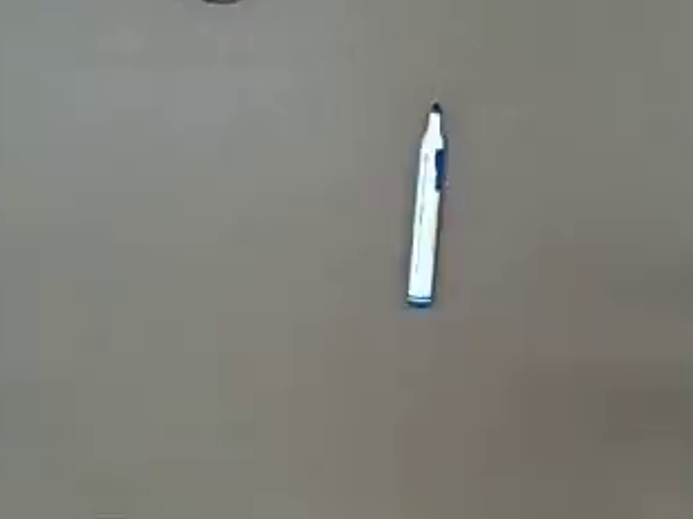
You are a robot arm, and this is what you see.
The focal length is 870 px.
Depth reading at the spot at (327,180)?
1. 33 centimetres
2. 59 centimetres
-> 2.
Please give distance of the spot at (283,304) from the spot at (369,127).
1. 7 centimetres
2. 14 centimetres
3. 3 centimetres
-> 2.
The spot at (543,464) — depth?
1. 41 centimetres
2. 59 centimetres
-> 2.
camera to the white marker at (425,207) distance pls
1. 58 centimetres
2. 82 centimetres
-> 1.
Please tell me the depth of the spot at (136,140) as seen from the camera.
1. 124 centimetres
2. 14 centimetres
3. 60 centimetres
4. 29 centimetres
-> 3.
